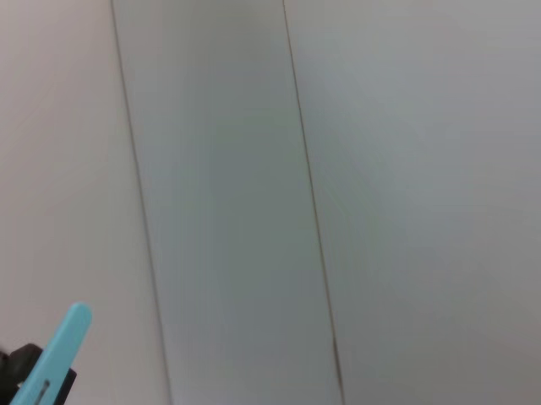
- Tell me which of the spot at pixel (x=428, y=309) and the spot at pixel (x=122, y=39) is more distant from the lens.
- The spot at pixel (x=122, y=39).
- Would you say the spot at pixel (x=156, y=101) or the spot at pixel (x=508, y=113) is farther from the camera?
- The spot at pixel (x=156, y=101).
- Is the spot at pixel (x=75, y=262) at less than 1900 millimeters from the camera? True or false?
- True.
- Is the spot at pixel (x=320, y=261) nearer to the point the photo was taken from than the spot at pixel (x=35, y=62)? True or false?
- True.
